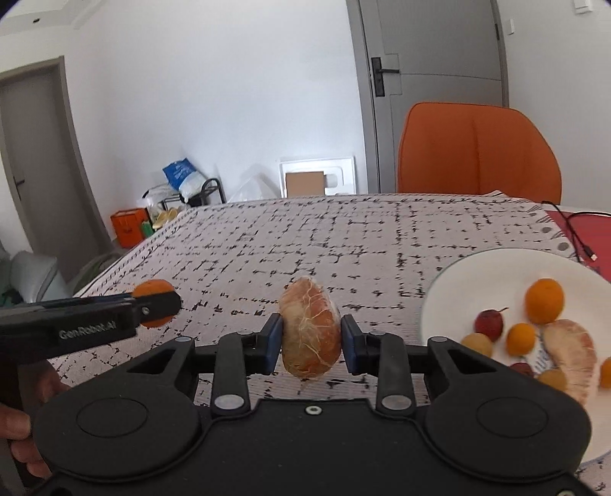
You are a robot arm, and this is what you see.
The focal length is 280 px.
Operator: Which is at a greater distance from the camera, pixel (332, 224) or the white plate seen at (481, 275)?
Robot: pixel (332, 224)
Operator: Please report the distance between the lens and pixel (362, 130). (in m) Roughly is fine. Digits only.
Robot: 1.5
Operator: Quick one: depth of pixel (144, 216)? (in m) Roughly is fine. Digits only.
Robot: 2.0
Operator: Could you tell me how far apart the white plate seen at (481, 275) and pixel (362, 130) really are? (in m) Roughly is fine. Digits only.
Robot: 1.5
